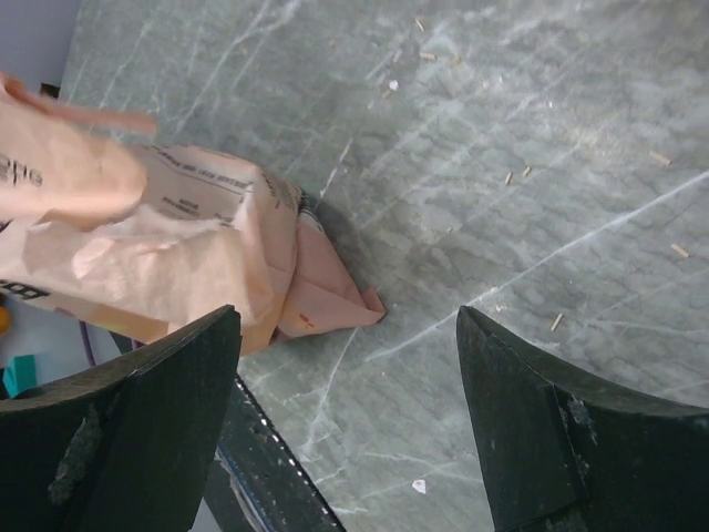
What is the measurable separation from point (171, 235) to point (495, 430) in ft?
0.437

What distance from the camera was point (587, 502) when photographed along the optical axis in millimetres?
65

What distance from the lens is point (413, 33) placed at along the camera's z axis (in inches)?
10.24

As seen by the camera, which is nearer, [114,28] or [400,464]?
[400,464]

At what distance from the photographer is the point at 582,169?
0.206 metres

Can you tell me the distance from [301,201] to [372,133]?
63 millimetres

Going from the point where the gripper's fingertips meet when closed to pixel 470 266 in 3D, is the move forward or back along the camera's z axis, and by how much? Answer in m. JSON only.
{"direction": "forward", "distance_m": 0.091}

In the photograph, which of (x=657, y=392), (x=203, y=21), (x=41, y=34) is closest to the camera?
(x=657, y=392)

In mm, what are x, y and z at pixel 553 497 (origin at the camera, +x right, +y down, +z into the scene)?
(33, 40, 74)

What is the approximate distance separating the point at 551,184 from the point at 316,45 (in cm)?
19.5

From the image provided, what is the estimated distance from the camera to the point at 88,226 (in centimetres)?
18.5

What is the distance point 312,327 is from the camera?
0.273 m

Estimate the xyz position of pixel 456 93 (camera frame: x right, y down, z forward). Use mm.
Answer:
(53, -96, 244)

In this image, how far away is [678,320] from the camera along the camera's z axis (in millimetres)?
183

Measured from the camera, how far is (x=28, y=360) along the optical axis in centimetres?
64.4

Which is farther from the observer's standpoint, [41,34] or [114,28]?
[41,34]

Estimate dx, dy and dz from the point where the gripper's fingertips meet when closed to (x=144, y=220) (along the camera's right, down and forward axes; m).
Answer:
(-0.087, -0.037, 0.034)

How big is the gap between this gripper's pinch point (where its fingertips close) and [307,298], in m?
0.118

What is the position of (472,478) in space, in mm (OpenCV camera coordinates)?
(61, 119, 239)

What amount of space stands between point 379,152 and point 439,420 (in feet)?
0.546

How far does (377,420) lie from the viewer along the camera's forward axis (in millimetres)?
277

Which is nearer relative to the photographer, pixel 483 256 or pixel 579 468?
pixel 579 468

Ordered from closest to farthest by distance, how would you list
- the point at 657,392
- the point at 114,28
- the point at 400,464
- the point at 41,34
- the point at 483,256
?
1. the point at 657,392
2. the point at 483,256
3. the point at 400,464
4. the point at 114,28
5. the point at 41,34

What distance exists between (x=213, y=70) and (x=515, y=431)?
392 mm

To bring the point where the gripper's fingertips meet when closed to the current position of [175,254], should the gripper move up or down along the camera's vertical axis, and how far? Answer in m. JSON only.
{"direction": "up", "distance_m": 0.022}

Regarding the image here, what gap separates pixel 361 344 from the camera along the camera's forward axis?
28.4 cm

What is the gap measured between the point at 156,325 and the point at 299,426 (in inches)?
6.34
